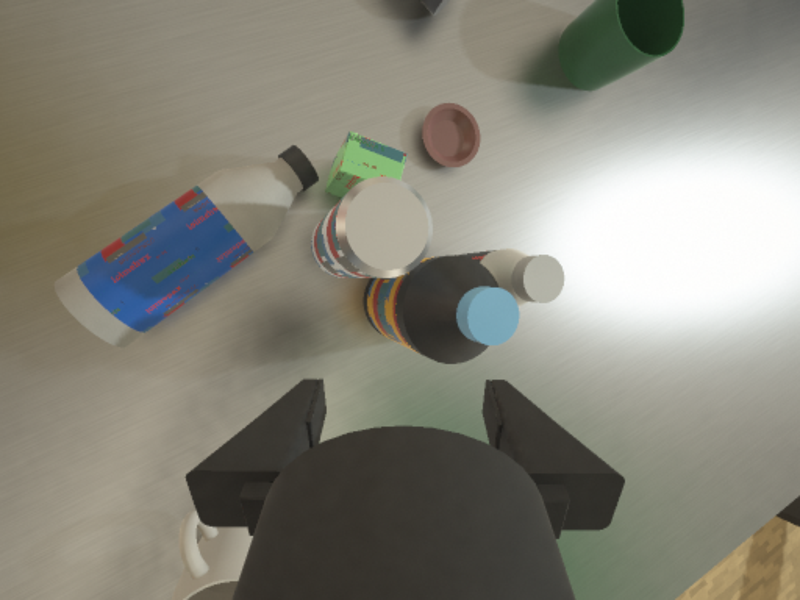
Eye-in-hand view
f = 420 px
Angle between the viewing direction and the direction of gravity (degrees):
18
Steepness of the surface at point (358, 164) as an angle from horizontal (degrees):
0
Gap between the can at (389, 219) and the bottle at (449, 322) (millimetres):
8
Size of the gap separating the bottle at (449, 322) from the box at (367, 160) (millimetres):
48
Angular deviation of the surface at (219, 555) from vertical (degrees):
3
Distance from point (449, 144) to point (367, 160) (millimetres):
118
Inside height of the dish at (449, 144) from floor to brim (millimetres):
8
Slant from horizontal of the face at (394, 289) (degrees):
90
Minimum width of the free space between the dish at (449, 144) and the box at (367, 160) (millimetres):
43
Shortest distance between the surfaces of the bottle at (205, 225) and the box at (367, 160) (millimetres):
8
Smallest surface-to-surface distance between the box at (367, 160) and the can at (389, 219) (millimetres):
10
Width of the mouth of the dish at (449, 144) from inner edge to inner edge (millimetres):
45
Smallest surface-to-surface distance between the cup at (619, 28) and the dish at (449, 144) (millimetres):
114
